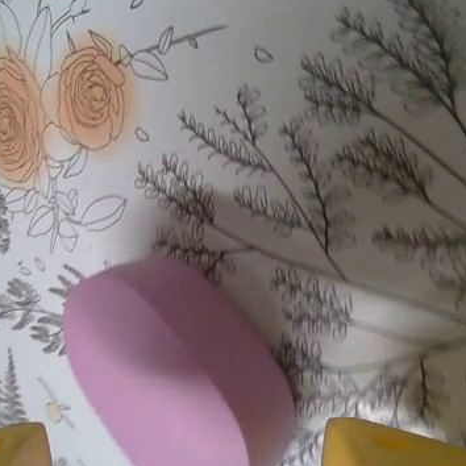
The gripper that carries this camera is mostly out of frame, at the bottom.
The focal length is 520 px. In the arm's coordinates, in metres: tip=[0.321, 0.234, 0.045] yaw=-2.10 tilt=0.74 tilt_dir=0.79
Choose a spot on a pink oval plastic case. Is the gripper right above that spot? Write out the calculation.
Pink oval plastic case: pixel (183, 381)
Going straight down, the gripper lands at: (214, 423)
Gap right in the image ≈ -0.008 m
Gap up in the image ≈ 0.007 m
Image right, in the arm's axes = (cos(yaw), sin(yaw)) = (cos(-2.10), sin(-2.10)) = (-0.505, -0.863)
Image up, in the arm's axes = (-sin(yaw), cos(yaw)) = (0.863, -0.505)
Move = gap right · image right + gap up · image up = -0.008 · (-0.505, -0.863) + 0.007 · (0.863, -0.505) = (0.010, 0.003) m
New position = tip + move = (0.321, 0.234) + (0.010, 0.003) = (0.331, 0.237) m
Distance to move = √(0.010² + 0.003²) = 0.010 m
Lined up (within 0.02 m)? 0.010 < 0.02, so yes
